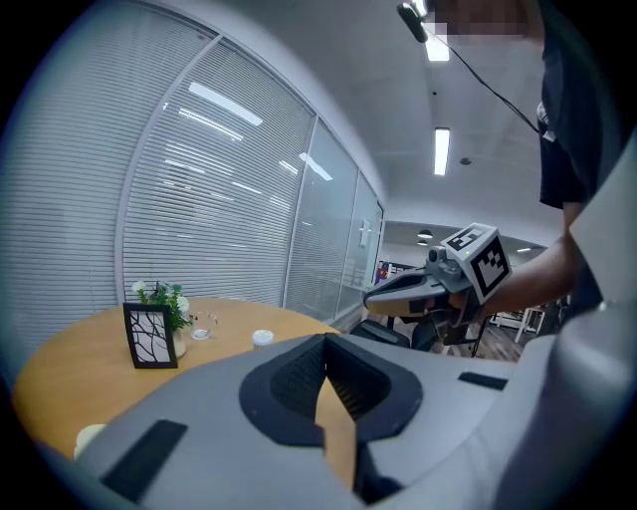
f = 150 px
<question>Order the container @ x=263, y=339 and the spot at pixel x=353, y=207 by distance to the camera: which is closest?
(1) the spot at pixel x=353, y=207
(2) the container @ x=263, y=339</question>
<answer>(2)</answer>
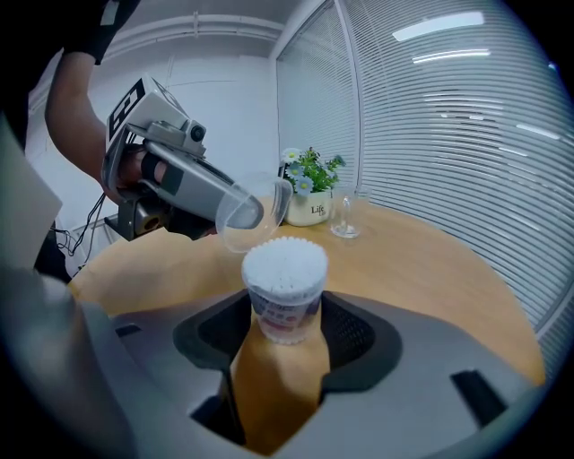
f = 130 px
<question>Order the cotton swab container @ x=285, y=278 and the spot at pixel x=211, y=121 by distance to the camera: which is closest?
(1) the spot at pixel x=211, y=121
(2) the cotton swab container @ x=285, y=278</question>
<answer>(2)</answer>
